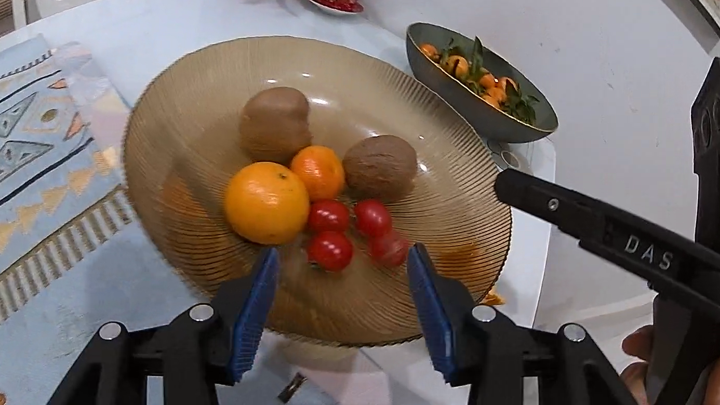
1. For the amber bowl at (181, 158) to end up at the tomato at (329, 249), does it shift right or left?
Right.
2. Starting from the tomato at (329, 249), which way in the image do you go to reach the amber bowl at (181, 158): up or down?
Up.
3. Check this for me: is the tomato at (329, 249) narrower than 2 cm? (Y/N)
N.
